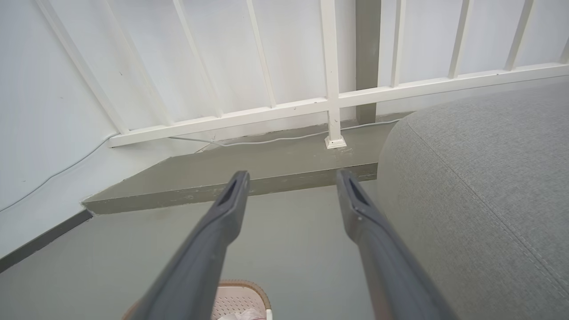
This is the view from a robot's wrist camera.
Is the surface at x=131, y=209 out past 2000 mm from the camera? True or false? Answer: False
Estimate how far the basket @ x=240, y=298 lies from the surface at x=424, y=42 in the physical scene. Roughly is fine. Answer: Approx. 920 mm
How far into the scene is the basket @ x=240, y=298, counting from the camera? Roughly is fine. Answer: Approx. 406 mm
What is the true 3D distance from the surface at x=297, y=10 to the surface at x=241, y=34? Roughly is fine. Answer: Approx. 226 mm
